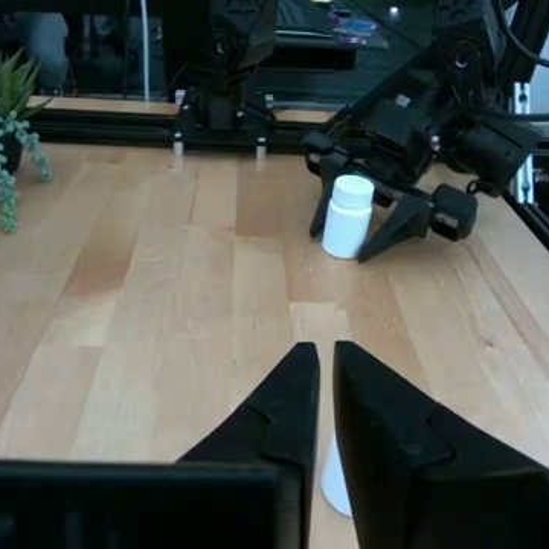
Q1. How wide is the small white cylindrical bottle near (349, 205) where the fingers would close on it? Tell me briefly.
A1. 3.7 cm

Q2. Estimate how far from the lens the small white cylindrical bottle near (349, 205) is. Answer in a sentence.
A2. The camera is 43.4 cm from the small white cylindrical bottle near (349, 205).

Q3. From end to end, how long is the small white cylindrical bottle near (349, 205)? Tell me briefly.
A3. Best guess, 7.5 cm.

